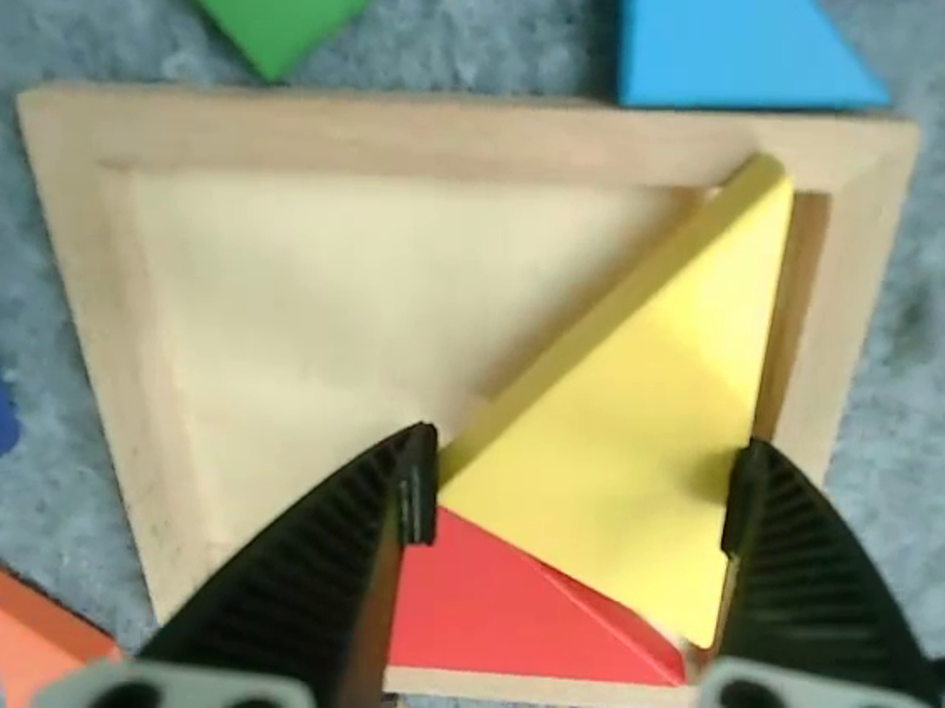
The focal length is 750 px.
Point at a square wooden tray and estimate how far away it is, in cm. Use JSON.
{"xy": [304, 274], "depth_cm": 11.9}
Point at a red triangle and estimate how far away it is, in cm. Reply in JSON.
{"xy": [481, 608], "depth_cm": 14.1}
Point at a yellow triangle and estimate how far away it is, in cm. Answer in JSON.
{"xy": [596, 461], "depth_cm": 11.3}
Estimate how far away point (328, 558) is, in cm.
9.1
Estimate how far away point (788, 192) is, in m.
0.09
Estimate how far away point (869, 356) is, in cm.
12.0
